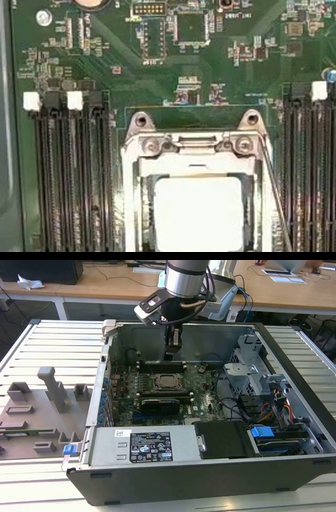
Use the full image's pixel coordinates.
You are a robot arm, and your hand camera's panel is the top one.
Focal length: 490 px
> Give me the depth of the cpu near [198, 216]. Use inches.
9.6
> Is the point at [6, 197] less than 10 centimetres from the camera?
No
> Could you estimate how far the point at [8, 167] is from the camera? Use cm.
24.2
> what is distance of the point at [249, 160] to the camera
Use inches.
9.5
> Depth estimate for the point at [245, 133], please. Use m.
0.241
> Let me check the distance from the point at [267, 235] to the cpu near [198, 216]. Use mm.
38
